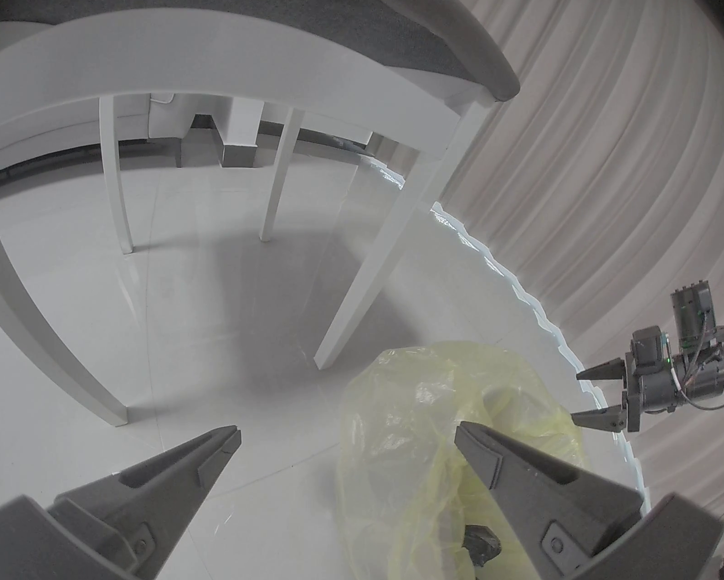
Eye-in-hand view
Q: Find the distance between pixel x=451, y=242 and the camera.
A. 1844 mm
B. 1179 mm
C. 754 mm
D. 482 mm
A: B
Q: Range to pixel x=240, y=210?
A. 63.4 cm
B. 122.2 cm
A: A
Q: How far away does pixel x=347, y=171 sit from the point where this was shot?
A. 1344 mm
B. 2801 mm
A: A
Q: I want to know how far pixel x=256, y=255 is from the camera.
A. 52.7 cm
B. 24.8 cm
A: A
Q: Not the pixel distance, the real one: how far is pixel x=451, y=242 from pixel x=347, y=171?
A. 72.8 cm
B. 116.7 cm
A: A
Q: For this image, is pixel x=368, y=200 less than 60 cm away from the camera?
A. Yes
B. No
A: B
